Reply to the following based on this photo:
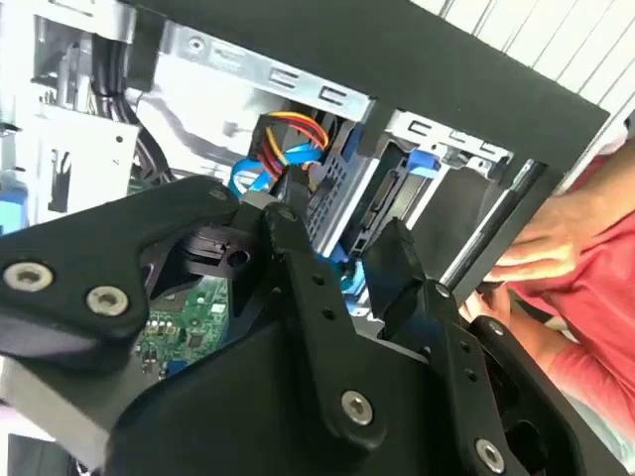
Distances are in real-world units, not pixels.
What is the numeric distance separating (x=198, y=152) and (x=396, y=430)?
0.311 meters

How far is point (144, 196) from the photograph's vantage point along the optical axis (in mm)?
92

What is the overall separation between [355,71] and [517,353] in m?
0.119

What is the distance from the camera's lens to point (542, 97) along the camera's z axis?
0.193 metres

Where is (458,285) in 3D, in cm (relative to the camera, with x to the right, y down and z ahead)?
(9.7, 3.3, 26.5)

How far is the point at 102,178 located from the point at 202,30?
0.068 meters

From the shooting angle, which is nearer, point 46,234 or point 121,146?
point 46,234

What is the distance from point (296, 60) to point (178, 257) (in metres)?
0.093

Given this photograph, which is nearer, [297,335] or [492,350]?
[297,335]

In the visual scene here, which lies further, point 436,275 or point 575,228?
point 575,228

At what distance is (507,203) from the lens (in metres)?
0.232

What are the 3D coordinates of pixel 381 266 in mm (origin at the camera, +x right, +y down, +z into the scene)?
(24, 11, 143)

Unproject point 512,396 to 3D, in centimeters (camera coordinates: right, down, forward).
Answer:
(5.0, 4.1, 9.9)

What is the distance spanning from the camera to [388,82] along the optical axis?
166 millimetres

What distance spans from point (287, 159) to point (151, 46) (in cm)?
11.4

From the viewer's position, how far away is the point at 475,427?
0.227ft

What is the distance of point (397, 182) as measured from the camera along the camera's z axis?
21.7 cm

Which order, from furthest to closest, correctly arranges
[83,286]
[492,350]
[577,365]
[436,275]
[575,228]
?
[577,365]
[575,228]
[436,275]
[492,350]
[83,286]

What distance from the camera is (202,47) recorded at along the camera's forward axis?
0.142m

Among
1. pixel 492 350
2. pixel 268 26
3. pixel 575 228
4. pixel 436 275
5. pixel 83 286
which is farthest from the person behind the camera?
pixel 575 228

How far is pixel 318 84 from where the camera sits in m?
0.160

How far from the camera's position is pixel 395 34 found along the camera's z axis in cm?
15.6

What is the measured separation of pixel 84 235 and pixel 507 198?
0.223 m
